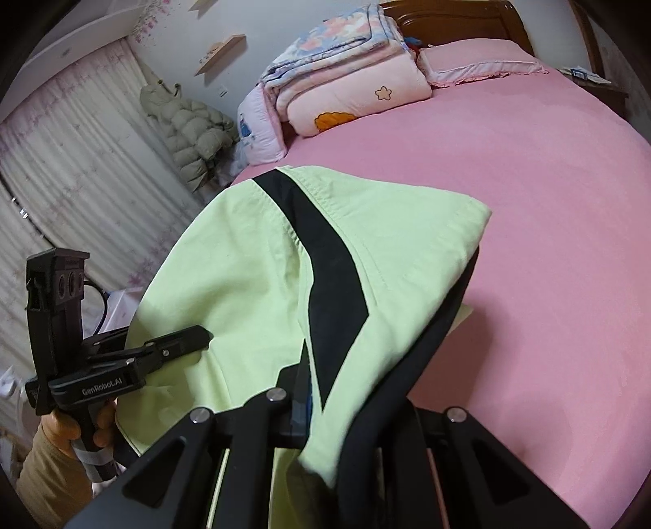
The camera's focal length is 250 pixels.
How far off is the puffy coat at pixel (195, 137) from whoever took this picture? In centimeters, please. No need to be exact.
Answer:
121 centimeters
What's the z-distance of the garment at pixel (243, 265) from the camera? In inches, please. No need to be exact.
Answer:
9 inches
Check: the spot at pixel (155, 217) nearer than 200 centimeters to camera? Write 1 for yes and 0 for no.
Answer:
1
